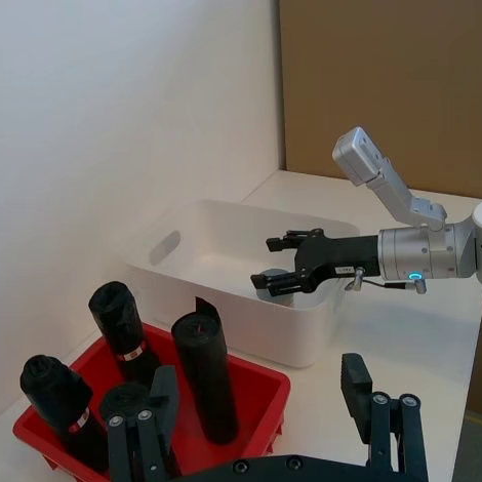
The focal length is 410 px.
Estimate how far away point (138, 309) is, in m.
0.623
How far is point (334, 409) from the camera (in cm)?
46.9
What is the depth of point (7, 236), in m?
0.464
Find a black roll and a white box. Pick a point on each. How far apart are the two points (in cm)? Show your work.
Black roll: pixel (196, 332), depth ≈ 36.6 cm
White box: pixel (203, 251), depth ≈ 71.9 cm
Gap in the image plane ≈ 6.9 cm
Depth gap = 71.9 - 36.6 = 35.3 cm
Straight-line distance = sqrt(gap in the image plane^2 + depth gap^2) = sqrt(6.9^2 + 35.3^2) = 36.0 cm
